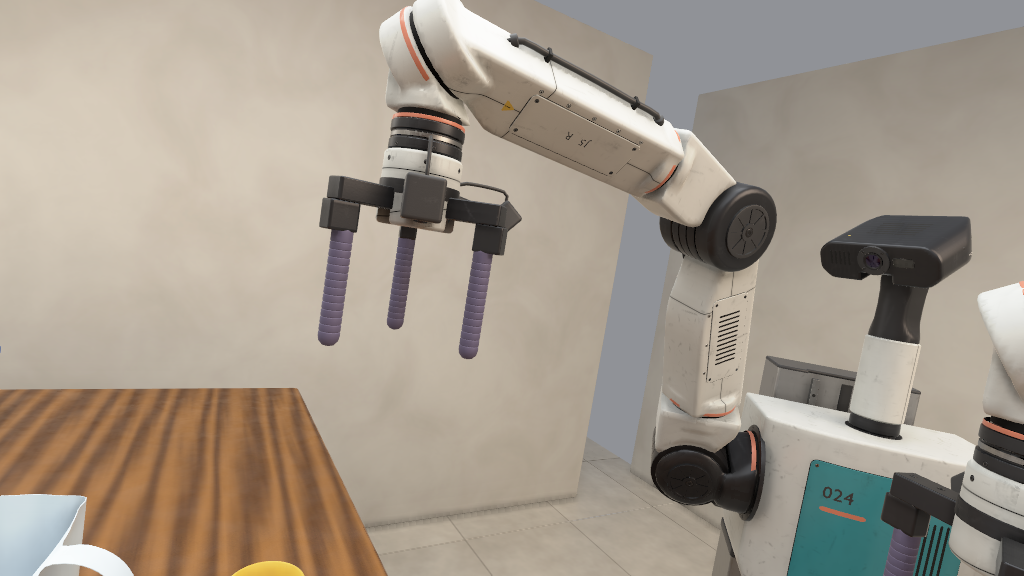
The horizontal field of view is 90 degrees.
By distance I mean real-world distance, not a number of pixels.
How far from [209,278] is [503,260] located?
1.209 metres

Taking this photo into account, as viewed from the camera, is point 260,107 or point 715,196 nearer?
point 715,196

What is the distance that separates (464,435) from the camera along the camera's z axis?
98.03 inches

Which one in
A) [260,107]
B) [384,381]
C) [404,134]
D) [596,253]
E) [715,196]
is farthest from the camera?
[596,253]

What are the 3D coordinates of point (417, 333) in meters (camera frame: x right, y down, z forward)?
(-0.418, 0.201, 2.289)

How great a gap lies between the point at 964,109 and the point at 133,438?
2.949 meters

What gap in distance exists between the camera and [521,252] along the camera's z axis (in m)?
2.499

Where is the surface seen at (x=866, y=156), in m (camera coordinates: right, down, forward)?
(1.614, -0.599, 2.355)

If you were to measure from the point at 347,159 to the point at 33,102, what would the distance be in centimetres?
92.6

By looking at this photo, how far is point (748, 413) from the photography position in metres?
0.832

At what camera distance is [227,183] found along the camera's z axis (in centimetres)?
183.9

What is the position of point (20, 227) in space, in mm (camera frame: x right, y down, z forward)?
(-1503, -185, 1581)

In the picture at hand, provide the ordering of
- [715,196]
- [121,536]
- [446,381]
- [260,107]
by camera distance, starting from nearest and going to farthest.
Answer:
[715,196] → [121,536] → [260,107] → [446,381]

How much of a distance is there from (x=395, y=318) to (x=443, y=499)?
7.244 feet

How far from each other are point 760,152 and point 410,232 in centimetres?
280.3

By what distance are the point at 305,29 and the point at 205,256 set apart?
35.40 inches

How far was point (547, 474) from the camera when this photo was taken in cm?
279.0

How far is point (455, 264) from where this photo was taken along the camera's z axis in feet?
7.653

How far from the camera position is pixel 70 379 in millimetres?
1697

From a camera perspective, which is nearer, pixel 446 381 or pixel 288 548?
pixel 288 548

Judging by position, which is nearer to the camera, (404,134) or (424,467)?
(404,134)

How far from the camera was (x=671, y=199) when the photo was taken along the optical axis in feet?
1.842

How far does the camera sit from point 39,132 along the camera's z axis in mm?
1571
